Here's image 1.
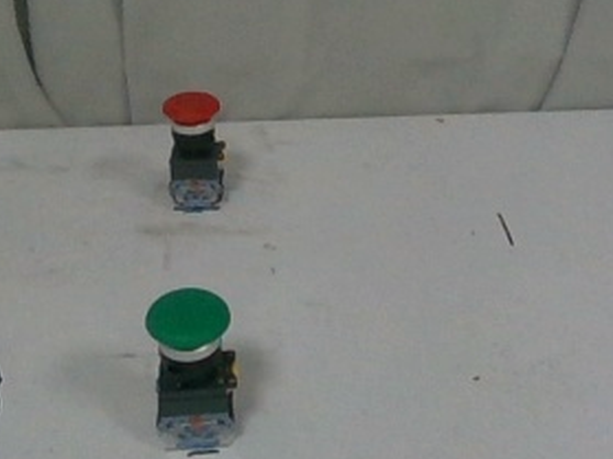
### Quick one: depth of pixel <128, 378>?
approx. 46.7 cm

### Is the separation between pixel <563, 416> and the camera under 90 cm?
yes

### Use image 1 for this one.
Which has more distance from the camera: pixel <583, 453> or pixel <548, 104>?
pixel <548, 104>

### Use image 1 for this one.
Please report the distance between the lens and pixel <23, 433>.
approx. 43.4 cm

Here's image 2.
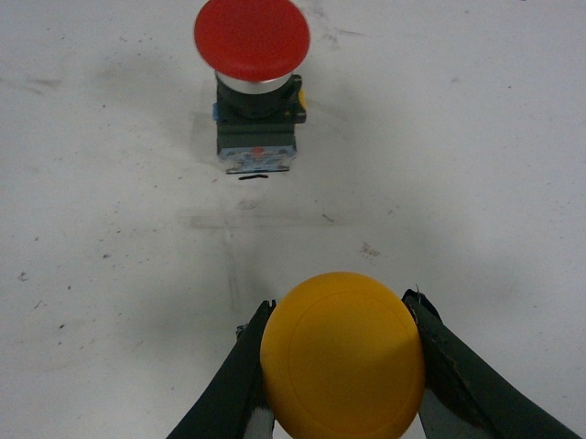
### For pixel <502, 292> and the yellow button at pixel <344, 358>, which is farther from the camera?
pixel <502, 292>

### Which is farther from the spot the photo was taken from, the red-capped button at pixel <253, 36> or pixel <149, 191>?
pixel <149, 191>

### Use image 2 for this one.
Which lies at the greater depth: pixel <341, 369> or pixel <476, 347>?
pixel <476, 347>

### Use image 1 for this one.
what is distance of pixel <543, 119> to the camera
approx. 71.2 cm

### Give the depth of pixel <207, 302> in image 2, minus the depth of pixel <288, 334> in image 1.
-33.8 cm

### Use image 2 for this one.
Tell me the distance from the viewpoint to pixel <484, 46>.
approx. 22.6 cm

